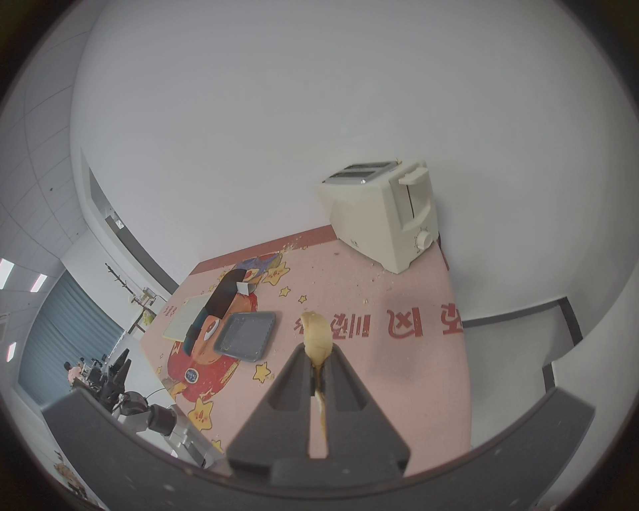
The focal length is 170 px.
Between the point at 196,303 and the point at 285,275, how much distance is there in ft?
1.323

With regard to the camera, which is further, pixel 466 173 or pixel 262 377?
pixel 466 173

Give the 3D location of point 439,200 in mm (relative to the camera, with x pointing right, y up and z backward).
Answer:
(319, 143, -386)

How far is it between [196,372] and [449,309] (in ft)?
1.682

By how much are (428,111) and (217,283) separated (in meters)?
0.822

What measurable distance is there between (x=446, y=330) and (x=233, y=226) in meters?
0.735

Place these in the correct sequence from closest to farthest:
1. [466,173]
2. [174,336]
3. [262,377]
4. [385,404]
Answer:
[385,404], [262,377], [466,173], [174,336]

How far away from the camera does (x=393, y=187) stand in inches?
8.31

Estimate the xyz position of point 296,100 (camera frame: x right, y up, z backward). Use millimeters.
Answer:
(-53, 367, -322)

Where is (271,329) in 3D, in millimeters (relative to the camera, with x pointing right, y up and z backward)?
(-90, -142, -304)

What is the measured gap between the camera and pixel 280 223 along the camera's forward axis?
1.926 ft

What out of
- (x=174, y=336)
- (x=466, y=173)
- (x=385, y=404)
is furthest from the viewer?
(x=174, y=336)

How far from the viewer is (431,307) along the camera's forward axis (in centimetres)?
21.5

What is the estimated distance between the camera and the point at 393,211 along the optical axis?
22.4 cm

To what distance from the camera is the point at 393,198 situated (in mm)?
216

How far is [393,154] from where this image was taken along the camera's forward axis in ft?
1.161

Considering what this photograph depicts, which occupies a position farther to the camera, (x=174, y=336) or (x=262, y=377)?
(x=174, y=336)

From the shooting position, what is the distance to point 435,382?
5.66 inches

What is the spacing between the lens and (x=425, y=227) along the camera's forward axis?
262 millimetres

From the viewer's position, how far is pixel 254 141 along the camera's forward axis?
41.2 cm

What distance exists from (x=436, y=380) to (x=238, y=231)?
2.446 ft

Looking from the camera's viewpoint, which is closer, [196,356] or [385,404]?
[385,404]

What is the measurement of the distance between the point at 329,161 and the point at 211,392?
0.584 meters
